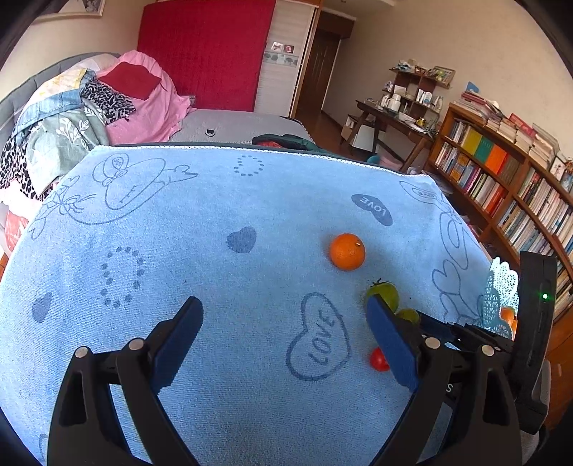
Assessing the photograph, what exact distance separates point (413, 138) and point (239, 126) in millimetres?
1385

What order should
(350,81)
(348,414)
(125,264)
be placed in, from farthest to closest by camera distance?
(350,81) → (125,264) → (348,414)

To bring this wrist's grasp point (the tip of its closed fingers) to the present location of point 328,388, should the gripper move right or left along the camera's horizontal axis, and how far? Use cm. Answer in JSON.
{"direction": "right", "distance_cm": 3.6}

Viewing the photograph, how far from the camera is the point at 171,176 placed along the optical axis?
27.6 centimetres

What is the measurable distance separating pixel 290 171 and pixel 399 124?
68.83 inches

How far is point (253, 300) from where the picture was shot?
0.186m

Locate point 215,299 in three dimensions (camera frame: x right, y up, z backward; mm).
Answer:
(-59, -53, -177)

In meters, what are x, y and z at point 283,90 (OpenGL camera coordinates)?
(-0.006, 2.140, -2.714)

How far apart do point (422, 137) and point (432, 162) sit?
0.235 metres

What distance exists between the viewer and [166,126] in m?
1.210

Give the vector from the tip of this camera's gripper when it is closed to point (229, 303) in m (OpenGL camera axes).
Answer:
(-0.047, -0.022, -0.048)

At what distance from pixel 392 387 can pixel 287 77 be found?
346.5 cm

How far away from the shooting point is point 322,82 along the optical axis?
14.253ft

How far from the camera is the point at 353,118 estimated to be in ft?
8.459

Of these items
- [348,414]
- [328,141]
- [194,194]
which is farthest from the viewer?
[328,141]

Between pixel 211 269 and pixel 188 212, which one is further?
pixel 188 212

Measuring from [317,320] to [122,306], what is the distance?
17.5 centimetres

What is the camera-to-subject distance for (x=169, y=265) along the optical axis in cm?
18.6

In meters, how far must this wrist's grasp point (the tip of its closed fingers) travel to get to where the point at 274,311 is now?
0.062

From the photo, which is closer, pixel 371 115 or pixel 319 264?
pixel 319 264

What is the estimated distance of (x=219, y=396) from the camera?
0.404 ft

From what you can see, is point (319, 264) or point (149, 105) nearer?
point (319, 264)

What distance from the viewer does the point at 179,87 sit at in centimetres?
211.2

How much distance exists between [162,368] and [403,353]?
93 mm

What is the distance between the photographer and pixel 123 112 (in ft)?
2.445

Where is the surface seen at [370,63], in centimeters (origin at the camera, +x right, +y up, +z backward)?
(141.3, 282.9, -258.1)

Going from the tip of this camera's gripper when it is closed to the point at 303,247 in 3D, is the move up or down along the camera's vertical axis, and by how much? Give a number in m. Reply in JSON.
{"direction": "up", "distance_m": 0.023}
